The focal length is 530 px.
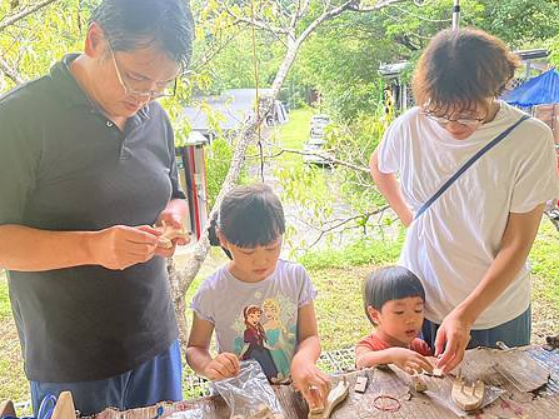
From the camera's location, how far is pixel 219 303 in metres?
1.35

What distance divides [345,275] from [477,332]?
229 cm

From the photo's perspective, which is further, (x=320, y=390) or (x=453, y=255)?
(x=453, y=255)

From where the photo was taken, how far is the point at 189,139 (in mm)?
2393

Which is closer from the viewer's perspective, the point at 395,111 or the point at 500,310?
the point at 500,310

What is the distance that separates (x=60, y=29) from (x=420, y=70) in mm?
1581

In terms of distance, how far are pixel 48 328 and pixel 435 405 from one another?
828mm

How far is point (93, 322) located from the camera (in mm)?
1145

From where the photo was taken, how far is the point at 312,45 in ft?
10.1

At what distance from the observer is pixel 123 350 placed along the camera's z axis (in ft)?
3.90

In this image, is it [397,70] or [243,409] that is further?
[397,70]

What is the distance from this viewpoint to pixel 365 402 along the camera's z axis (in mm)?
1103

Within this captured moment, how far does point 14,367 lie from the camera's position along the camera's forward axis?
2.67m

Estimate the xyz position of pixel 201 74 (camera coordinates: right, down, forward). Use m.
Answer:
(-0.35, -0.61, 2.41)

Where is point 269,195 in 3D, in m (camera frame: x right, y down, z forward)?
(-0.03, -0.03, 1.35)

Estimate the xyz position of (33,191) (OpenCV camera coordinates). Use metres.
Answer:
(-0.49, -0.03, 1.04)

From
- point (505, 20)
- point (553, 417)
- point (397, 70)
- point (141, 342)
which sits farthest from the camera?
point (505, 20)

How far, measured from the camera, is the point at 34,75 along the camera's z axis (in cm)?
221

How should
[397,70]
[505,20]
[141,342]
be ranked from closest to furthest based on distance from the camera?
[141,342], [397,70], [505,20]

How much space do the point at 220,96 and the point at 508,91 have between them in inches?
64.6

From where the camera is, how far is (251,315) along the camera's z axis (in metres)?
1.35

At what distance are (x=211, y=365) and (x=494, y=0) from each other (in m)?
4.53

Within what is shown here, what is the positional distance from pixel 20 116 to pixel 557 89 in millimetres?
6651
